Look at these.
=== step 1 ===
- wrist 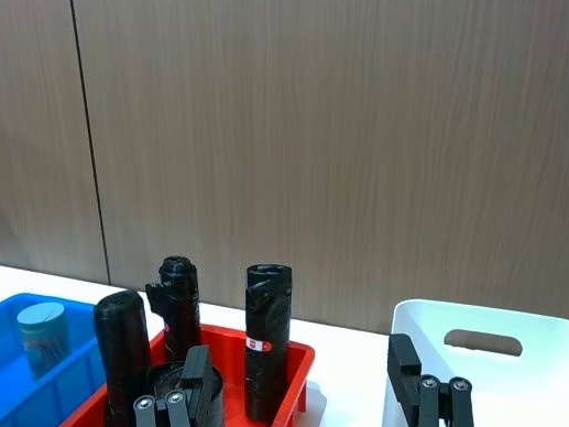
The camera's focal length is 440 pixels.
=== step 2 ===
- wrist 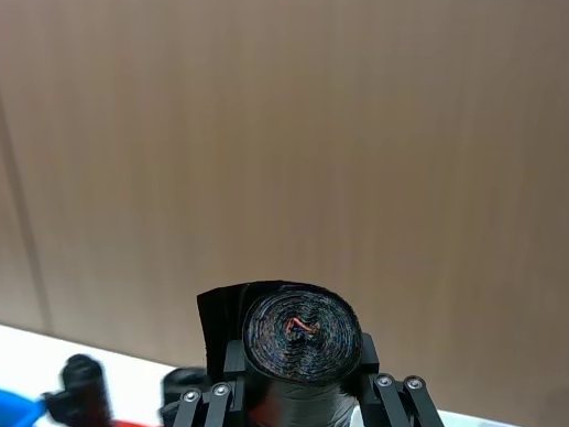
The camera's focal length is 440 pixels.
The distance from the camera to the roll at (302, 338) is 5.5 inches.
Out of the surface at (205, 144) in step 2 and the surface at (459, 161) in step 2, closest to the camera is the surface at (459, 161) in step 2.
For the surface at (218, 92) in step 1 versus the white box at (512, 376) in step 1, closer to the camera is the white box at (512, 376) in step 1.
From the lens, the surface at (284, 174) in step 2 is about 17.9 inches away.
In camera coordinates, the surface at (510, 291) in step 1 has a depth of 21.2 inches.
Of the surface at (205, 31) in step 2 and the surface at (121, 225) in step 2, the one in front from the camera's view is the surface at (205, 31) in step 2.
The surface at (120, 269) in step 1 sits 28.5 inches from the camera.
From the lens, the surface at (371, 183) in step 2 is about 16.8 inches away.
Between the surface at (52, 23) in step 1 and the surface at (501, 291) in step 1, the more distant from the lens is the surface at (52, 23) in step 1.
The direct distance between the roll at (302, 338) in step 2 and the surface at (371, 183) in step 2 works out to 12.0 inches.
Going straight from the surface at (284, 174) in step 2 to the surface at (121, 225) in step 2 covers 9.1 inches.
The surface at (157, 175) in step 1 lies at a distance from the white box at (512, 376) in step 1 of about 20.9 inches.
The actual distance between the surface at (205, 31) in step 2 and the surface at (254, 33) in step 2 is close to 2.1 inches.
